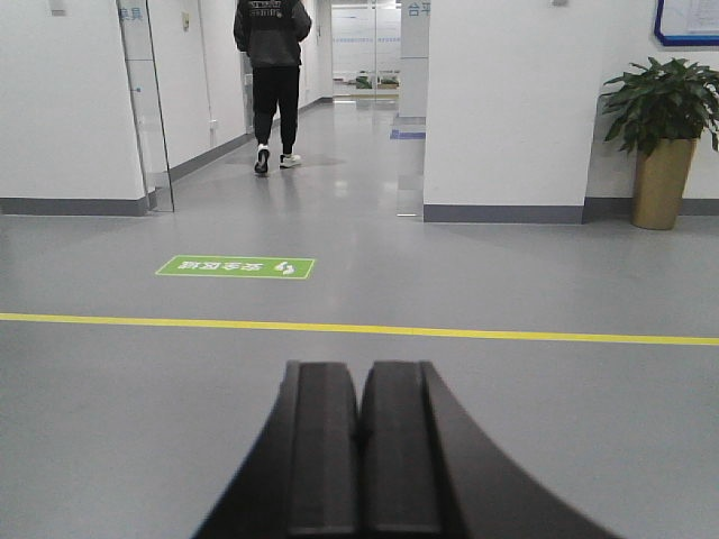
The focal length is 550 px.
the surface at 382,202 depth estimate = 12.1ft
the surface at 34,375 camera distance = 5.8ft
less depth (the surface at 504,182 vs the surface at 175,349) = The surface at 175,349
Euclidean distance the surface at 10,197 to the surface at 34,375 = 7.2ft
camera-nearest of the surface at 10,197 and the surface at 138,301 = The surface at 138,301
